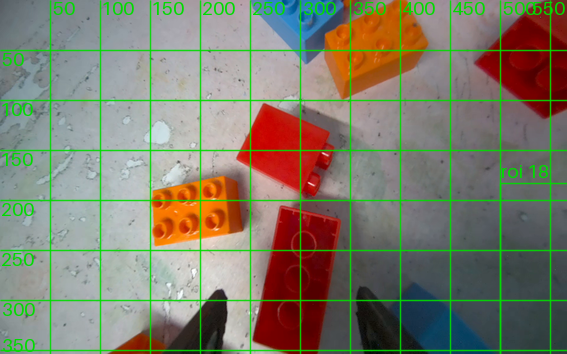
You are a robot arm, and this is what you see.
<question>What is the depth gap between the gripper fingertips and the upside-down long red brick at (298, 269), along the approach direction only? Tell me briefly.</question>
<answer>About 1.1 centimetres along the axis.</answer>
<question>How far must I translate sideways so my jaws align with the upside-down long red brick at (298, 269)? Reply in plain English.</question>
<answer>0.6 centimetres right to line up with the upside-down long red brick at (298, 269).</answer>
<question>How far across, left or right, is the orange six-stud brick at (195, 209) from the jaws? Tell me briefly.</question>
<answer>Estimate: 5.4 centimetres left.</answer>
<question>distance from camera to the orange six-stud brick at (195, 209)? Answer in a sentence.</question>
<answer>That's 11.7 centimetres.</answer>
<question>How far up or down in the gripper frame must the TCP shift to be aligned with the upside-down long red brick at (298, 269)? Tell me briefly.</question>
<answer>About 0.4 centimetres up.</answer>
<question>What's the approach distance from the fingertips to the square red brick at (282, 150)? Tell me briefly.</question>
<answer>Roughly 3.4 centimetres ahead of the tips.</answer>
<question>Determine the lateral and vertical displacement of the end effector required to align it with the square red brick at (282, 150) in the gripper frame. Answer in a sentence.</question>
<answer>Go 0.3 centimetres left and 5.7 centimetres up.</answer>
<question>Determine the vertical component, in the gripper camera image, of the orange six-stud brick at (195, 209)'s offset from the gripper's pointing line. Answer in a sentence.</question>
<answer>Shift 2.3 centimetres up to line up.</answer>
